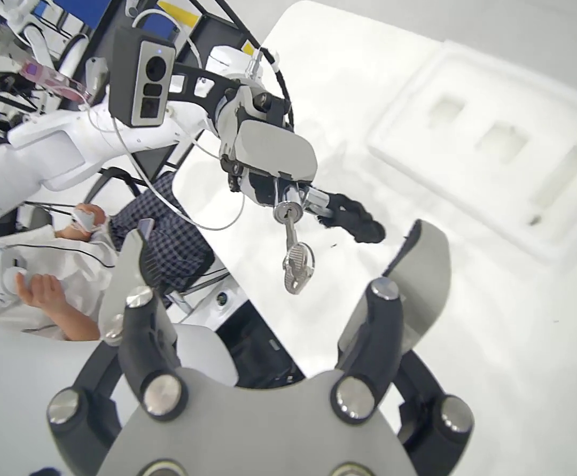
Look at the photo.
Depth of the spot at <278, 243> minus depth of the spot at <194, 112>? No need to be exact. Use a full sentence. The extra depth of the spot at <278, 243> over the spot at <194, 112> is 0.22 meters.
Depth of the spot at <188, 259> minus depth of the spot at <537, 205>? No need to be exact. Use a full sentence. The extra depth of the spot at <188, 259> over the spot at <537, 205> is 0.43 meters.
Depth of the spot at <533, 242> minus depth of the spot at <391, 374>? No need to be exact. Use a full sentence. The extra depth of the spot at <533, 242> over the spot at <391, 374> is 0.26 meters.
How far off is the spot at <275, 1> from whoever took this picture? No need to be exact. Use a full sentence. Relative to the camera, the spot at <275, 1> sits at a depth of 1.33 meters.
